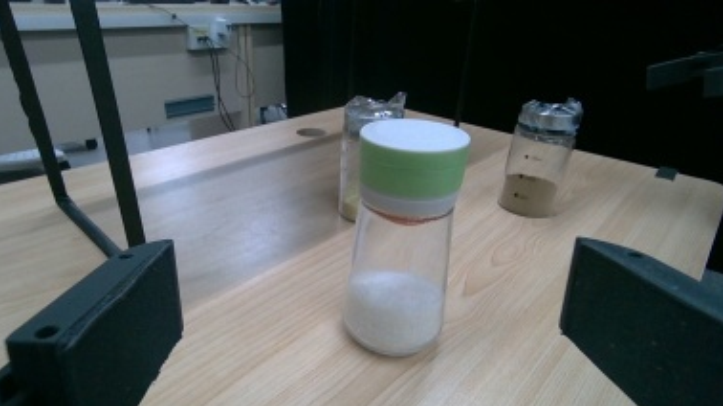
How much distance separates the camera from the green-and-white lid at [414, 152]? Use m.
0.213m, roughly.
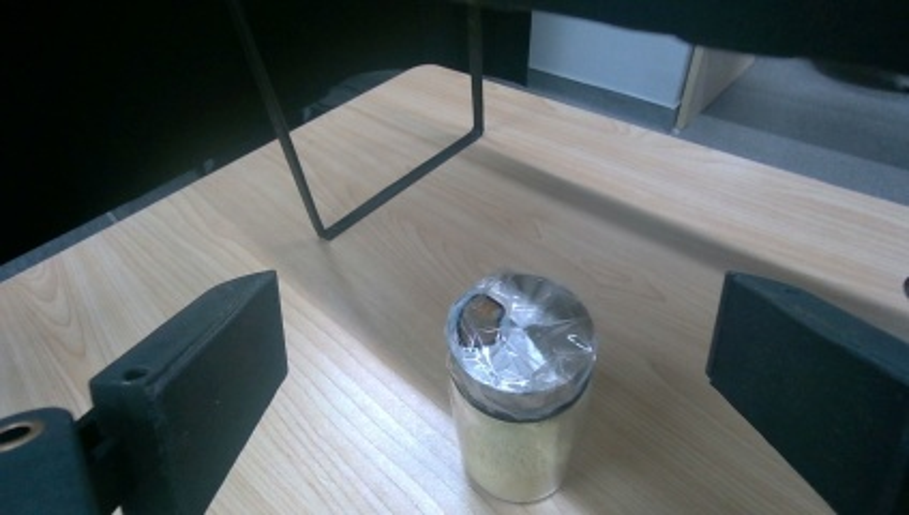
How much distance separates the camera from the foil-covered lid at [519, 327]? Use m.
0.197m, roughly.
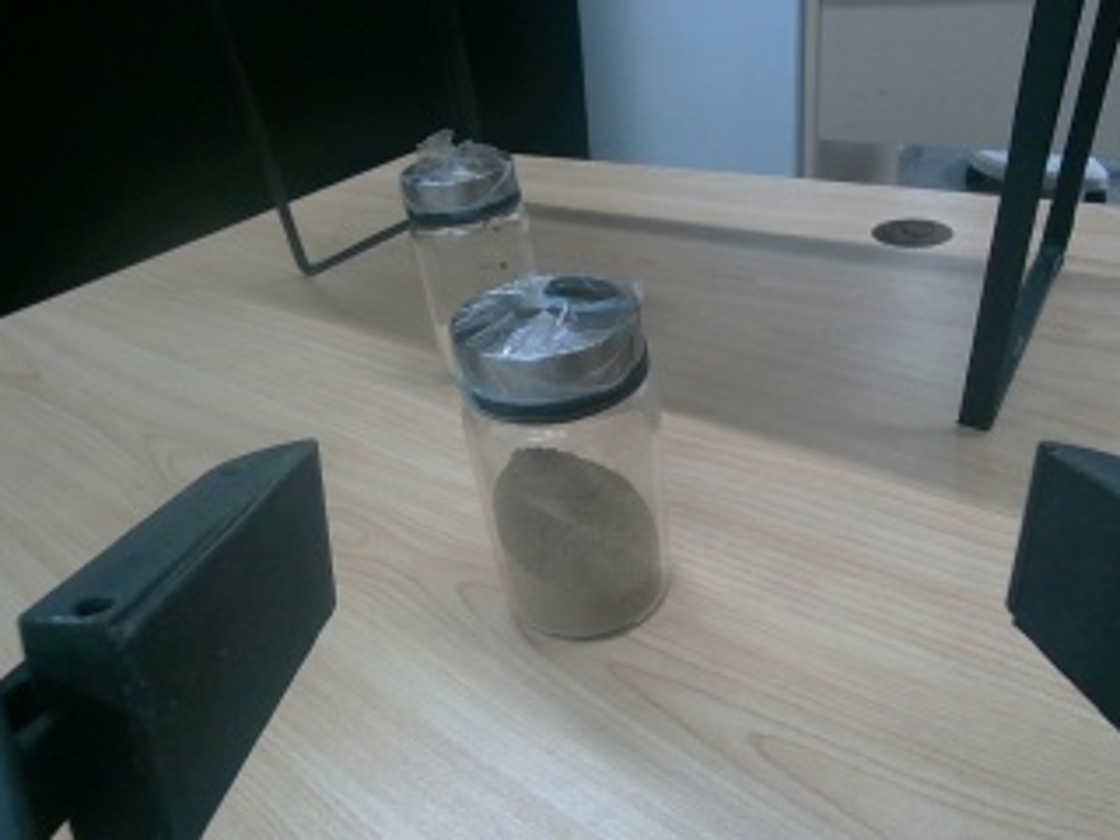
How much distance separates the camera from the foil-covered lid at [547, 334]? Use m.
0.221m, roughly.
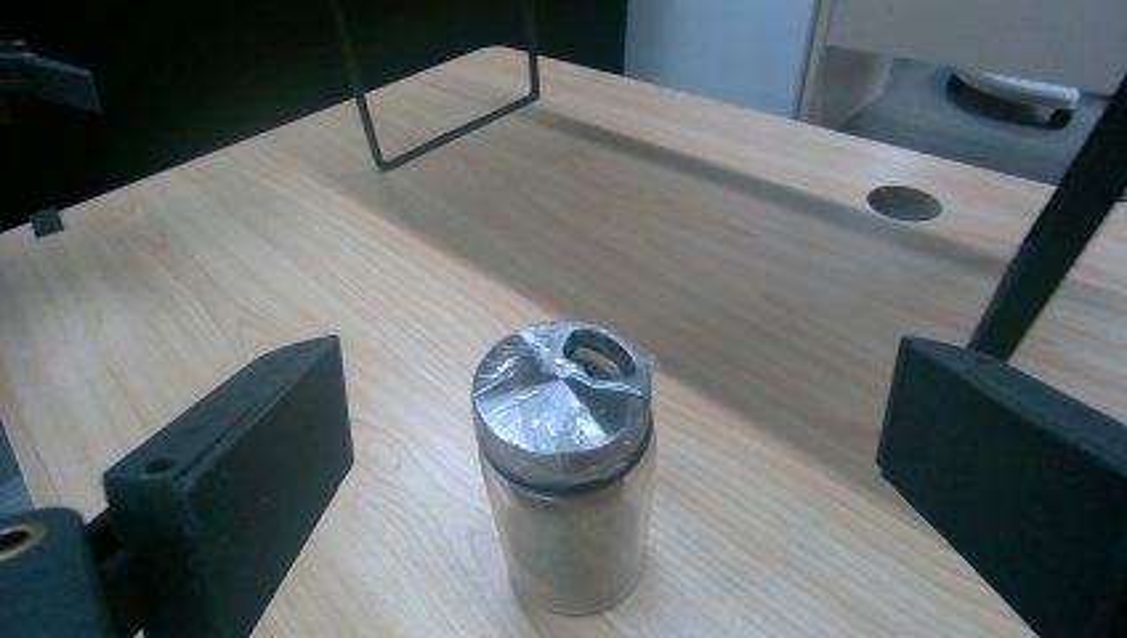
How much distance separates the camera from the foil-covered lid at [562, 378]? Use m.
0.199m, roughly.
